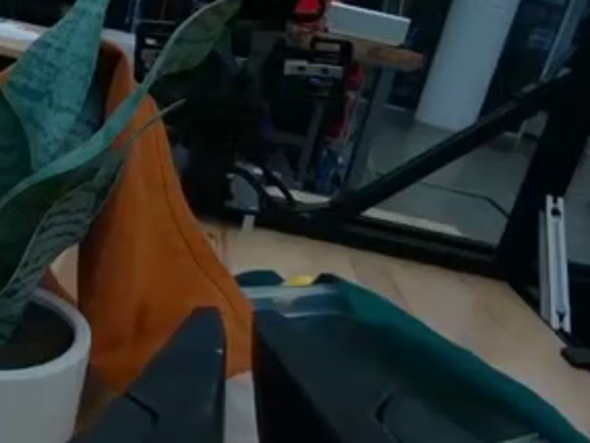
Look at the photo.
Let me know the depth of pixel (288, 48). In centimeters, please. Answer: 57.5 cm
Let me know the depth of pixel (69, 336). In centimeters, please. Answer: 32.1 cm
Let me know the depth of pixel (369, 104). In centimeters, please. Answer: 234.9 cm
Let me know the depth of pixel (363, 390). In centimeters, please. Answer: 7.7 cm
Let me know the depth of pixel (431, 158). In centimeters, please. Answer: 75.2 cm
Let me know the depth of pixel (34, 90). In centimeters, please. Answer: 29.4 cm
